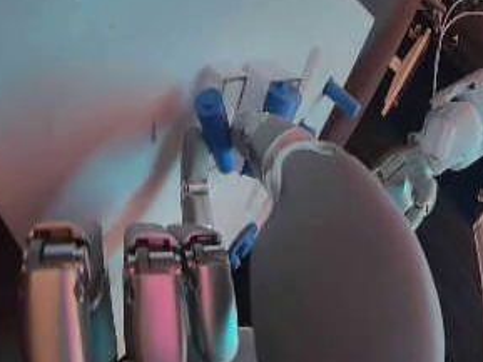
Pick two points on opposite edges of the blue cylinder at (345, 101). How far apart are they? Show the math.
Real span ≈ 4.5 cm
Edge pixels: (326, 82), (358, 114)
Span in the image = √((358 − 326)² + (114 − 82)²) = 45 px
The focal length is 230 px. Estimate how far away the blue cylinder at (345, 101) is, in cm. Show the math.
Depth = focal length × real span / span in the image = 230 × 4.5 / 45 = 23.0 cm
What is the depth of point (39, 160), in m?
0.071
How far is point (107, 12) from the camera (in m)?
0.062
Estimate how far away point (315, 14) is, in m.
0.150
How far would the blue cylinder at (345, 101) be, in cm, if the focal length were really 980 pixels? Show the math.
Depth = focal length × real span / span in the image = 980 × 4.5 / 45 = 98.0 cm
